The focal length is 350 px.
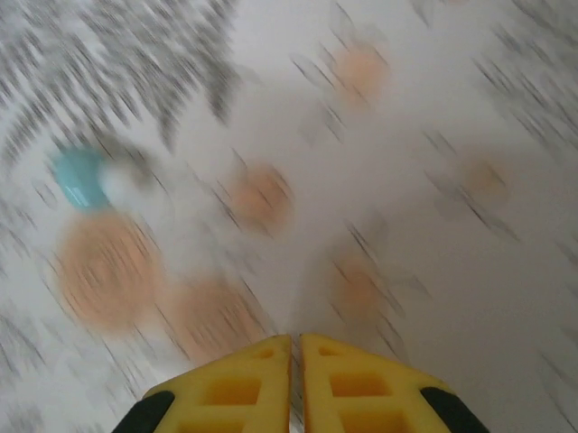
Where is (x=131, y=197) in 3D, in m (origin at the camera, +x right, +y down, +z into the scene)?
(-0.050, -0.006, 0.111)

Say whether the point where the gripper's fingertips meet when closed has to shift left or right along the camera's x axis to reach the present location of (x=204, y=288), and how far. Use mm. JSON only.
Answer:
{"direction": "left", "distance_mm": 27}

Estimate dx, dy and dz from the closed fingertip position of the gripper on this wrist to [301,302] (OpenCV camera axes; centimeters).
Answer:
(0.1, -1.2, 0.3)

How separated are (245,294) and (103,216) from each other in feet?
0.178

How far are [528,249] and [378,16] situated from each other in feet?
0.227

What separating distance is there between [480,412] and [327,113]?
0.277 feet

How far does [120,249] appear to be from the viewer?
0.112 meters

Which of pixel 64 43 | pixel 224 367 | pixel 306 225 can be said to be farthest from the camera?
pixel 64 43

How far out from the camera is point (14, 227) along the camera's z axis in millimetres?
123

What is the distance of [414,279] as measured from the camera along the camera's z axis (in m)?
0.089

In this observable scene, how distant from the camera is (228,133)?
10.2cm

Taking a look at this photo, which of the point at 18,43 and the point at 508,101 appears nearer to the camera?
the point at 508,101

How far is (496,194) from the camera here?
84mm

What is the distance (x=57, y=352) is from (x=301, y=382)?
3.34 inches

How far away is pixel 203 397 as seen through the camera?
0.064 m

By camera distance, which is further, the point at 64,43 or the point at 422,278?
the point at 64,43

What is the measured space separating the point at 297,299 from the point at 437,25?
0.079 meters

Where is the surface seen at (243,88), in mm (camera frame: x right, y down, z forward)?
(-14, -37, 101)

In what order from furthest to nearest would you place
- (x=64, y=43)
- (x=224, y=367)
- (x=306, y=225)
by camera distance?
(x=64, y=43) > (x=306, y=225) > (x=224, y=367)

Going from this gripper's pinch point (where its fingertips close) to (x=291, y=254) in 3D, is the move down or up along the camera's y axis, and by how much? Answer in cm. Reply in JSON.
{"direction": "up", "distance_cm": 2.5}

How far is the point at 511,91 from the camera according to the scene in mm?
83

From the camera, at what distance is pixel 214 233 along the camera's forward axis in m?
0.103

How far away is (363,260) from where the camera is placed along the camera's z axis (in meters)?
0.092

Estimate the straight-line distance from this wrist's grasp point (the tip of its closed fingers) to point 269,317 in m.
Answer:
0.012

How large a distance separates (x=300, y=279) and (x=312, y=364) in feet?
0.089

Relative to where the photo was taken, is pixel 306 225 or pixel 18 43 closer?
pixel 306 225

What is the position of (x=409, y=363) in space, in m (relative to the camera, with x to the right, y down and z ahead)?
(0.030, 0.037, 0.089)
